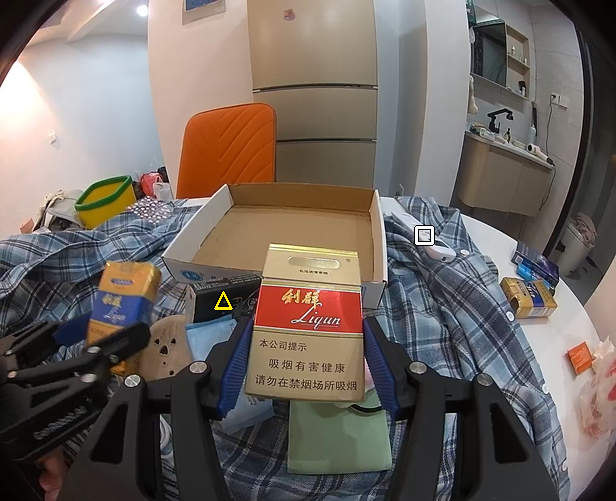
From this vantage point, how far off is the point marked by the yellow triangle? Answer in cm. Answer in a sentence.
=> The camera is 17.3 cm from the point marked by the yellow triangle.
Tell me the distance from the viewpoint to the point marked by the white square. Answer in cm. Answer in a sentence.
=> I'd estimate 26.6 cm.
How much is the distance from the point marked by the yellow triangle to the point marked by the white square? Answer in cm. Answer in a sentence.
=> I get 23.6 cm.
